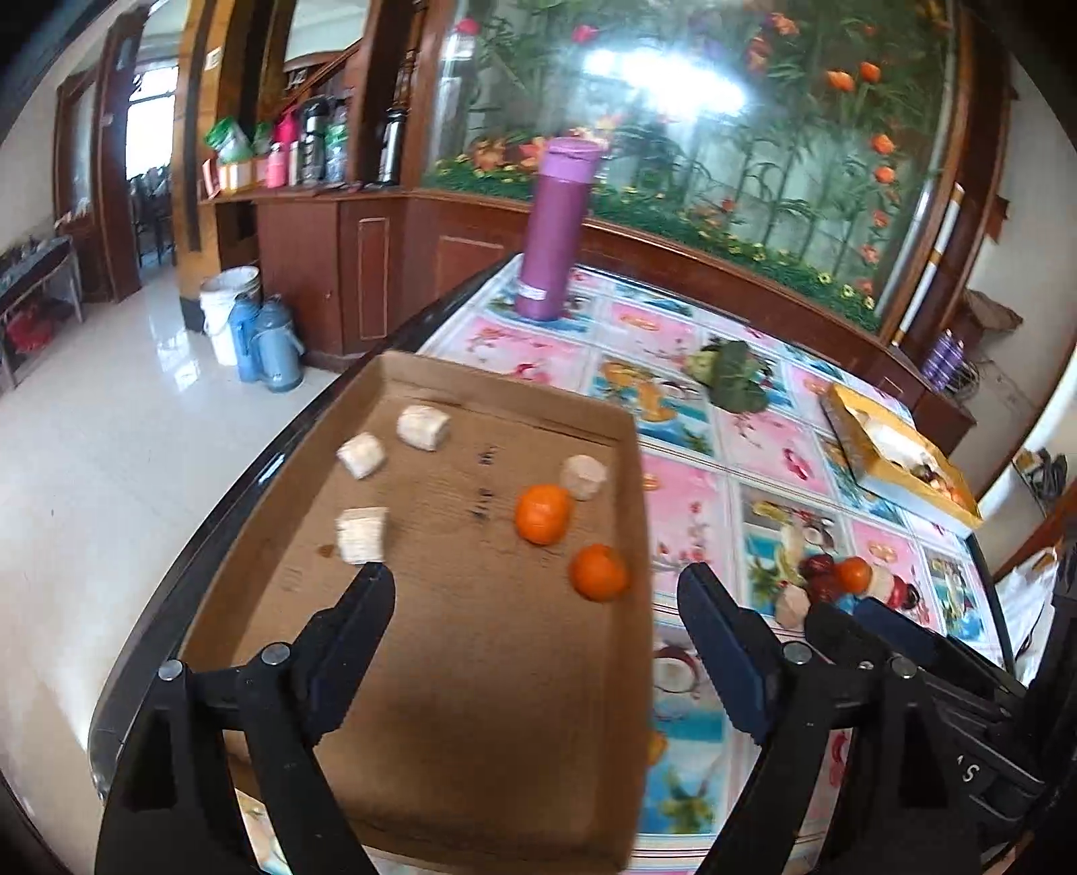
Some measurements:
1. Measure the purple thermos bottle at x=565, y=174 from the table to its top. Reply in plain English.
I'd say 20.9 cm.
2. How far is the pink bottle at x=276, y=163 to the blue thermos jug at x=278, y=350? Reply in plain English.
Roughly 76.7 cm.
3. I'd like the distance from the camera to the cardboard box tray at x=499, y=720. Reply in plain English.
About 16.7 cm.
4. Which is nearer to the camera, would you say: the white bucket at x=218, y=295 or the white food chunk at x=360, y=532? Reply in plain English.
The white food chunk, it seems.
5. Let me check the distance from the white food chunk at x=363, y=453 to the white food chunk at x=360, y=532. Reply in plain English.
About 6.5 cm apart.
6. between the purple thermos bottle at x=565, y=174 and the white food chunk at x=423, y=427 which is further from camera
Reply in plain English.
The purple thermos bottle is further.
